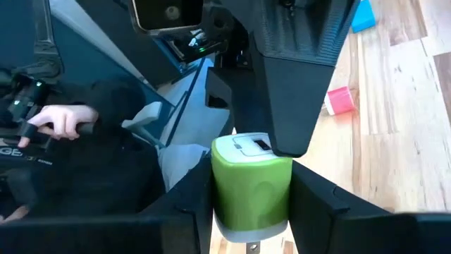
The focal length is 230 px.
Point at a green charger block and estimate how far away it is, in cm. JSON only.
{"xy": [251, 172], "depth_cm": 7.8}
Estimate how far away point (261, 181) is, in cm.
8.0
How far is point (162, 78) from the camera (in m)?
3.091
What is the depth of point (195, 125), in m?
2.115
